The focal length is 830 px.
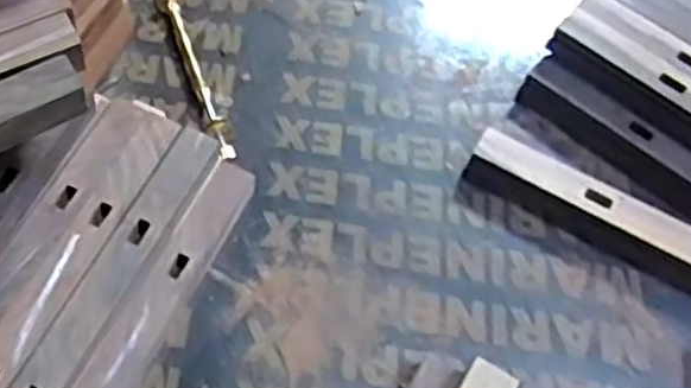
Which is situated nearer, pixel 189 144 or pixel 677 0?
pixel 189 144

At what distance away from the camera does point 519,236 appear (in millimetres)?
702

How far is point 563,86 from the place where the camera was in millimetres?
742

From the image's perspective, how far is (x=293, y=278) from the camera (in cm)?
65.3

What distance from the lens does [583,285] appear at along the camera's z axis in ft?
2.24

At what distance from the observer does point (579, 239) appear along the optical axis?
0.71m

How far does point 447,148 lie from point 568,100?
10.8cm

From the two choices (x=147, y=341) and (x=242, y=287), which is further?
(x=242, y=287)

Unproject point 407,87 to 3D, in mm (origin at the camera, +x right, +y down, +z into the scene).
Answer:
(52, -95, 757)

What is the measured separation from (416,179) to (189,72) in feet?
0.69

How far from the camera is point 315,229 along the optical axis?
2.213 ft

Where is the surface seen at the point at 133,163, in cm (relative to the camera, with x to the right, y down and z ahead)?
(-15.9, -2.2, 60.8)

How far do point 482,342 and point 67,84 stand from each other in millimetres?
359

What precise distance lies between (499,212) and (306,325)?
186 mm

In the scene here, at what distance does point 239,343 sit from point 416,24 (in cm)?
34.6

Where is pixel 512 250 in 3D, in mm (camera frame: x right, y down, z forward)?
(124, 43, 694)

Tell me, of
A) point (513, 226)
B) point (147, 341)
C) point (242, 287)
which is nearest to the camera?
point (147, 341)

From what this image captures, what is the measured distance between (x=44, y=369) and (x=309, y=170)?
27.2 cm

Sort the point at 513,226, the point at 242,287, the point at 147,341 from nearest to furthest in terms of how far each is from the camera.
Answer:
the point at 147,341
the point at 242,287
the point at 513,226

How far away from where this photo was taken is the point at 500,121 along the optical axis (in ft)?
2.47

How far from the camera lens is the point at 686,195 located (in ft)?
2.38

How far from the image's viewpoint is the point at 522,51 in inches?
30.69

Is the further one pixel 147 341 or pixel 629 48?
pixel 629 48
